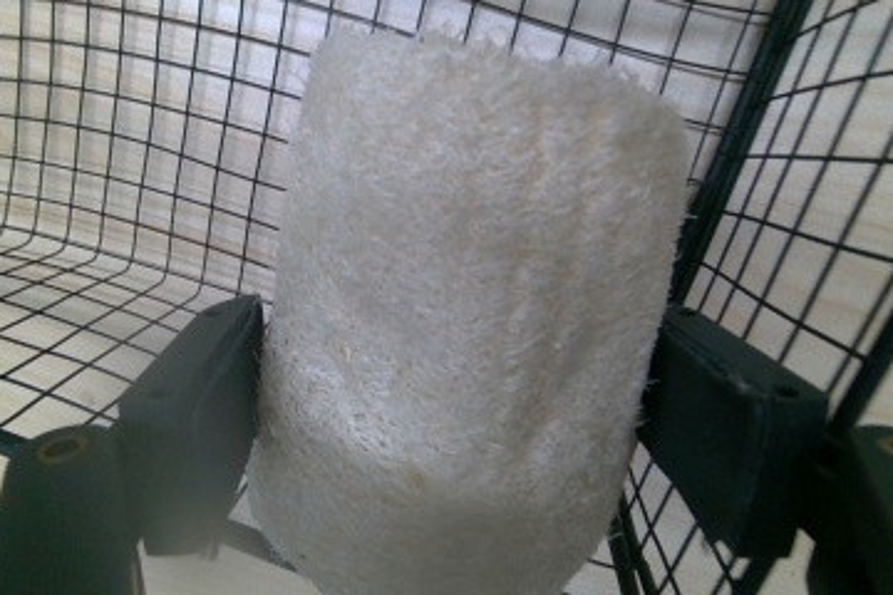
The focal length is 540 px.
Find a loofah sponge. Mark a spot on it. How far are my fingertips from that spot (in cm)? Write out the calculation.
Where the fingertips would meet: at (436, 328), depth ≈ 11.2 cm
Loofah sponge: at (484, 216), depth ≈ 6.3 cm
Ahead = object depth - fingertip depth = 6.3 - 11.2 = -4.9 cm
Right of the fingertips ≈ 0.2 cm
Down from the fingertips ≈ -1.6 cm
Total distance = √(ahead² + right² + down²) = √((-4.9)² + 0.2² + (-1.6)²) = 5.2 cm
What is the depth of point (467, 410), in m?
0.069
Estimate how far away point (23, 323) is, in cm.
20.3
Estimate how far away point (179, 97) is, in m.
0.165
